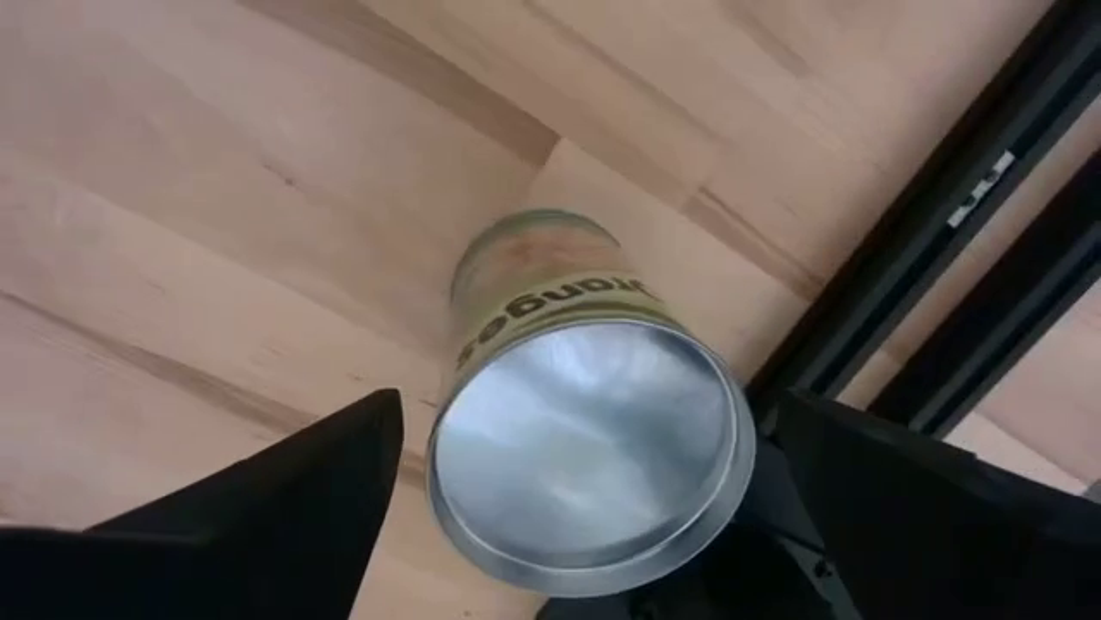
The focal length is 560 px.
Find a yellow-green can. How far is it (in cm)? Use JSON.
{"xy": [585, 433], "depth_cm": 12.3}
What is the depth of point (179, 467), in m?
0.215
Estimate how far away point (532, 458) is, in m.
0.123
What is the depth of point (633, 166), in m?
0.193
